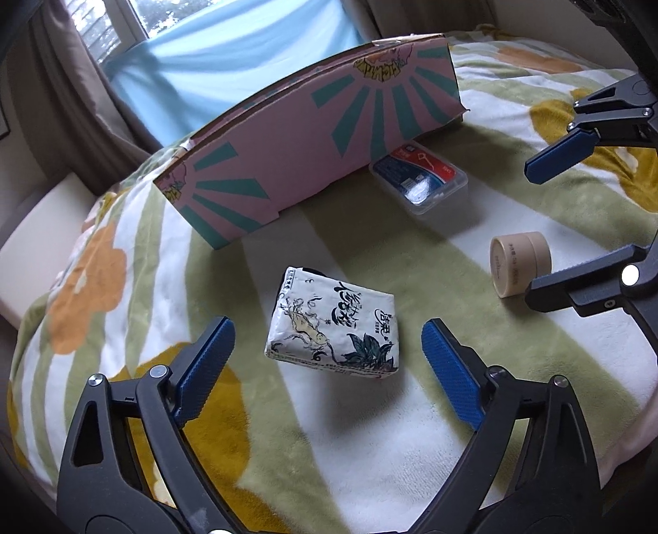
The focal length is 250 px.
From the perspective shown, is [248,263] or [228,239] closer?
[248,263]

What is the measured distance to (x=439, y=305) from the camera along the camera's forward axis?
0.136 metres

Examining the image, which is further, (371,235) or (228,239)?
(228,239)

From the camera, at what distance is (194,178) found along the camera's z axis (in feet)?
0.638

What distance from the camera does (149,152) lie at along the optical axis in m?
0.857

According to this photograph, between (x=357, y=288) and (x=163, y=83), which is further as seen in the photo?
(x=163, y=83)

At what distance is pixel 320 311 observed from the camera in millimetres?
117

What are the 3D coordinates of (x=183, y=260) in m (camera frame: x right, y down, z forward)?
(-0.170, 0.011, 0.259)

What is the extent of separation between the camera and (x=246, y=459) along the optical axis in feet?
0.345

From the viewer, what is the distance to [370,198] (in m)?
0.215

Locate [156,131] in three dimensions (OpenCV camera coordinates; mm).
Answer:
(-807, -555, 880)

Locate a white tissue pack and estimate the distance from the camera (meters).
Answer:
(333, 328), 0.112 meters

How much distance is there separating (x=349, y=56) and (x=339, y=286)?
0.340 meters

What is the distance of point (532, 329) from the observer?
0.314ft

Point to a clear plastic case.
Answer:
(419,180)

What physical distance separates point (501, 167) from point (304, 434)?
0.802 ft

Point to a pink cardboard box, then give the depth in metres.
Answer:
(312, 156), 0.212 metres

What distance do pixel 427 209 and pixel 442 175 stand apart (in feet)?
0.099

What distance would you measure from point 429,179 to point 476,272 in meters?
0.077

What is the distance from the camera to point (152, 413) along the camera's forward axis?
0.045m
